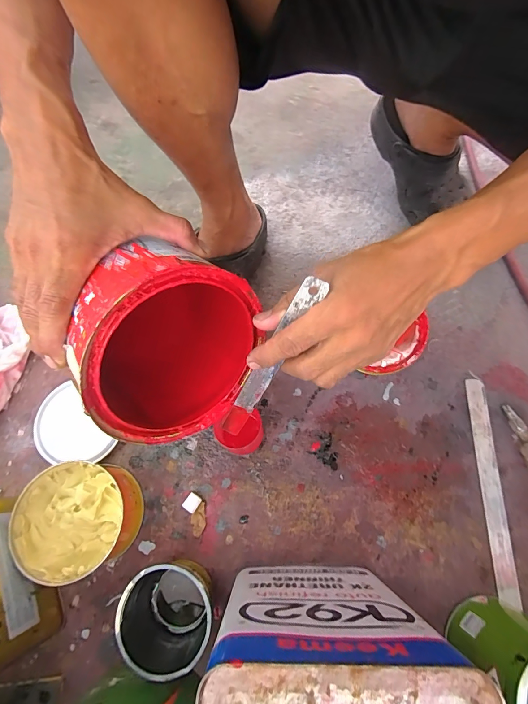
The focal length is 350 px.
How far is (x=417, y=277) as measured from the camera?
25.5 cm

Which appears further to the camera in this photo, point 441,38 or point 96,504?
point 96,504

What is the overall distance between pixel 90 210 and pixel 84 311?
0.076 m

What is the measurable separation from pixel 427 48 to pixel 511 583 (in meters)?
0.581

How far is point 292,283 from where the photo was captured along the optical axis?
0.552 metres

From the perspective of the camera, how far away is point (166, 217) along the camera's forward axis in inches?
11.45

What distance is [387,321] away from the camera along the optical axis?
255 millimetres

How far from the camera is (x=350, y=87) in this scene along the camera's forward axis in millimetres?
705

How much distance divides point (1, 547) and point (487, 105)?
674 mm

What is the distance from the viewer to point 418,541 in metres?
0.432

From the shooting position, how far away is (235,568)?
42.8cm

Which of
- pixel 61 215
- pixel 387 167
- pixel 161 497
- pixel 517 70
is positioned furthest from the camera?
pixel 387 167

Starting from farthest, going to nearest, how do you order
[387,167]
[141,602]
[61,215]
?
[387,167] → [141,602] → [61,215]

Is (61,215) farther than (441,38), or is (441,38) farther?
(441,38)

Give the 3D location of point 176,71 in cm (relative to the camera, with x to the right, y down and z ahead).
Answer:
(-6.5, -21.0, 25.9)

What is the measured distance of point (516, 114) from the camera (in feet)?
1.080

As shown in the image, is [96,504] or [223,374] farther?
[96,504]

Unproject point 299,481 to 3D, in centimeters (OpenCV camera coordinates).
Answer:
(4.7, 17.2, 45.9)

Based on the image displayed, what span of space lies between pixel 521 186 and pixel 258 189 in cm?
47.9

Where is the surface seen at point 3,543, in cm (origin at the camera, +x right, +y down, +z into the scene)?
(-27.9, 20.5, 37.1)

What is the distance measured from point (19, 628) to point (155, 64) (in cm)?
52.2

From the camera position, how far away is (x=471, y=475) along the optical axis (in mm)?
462

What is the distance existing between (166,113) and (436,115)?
0.408 m
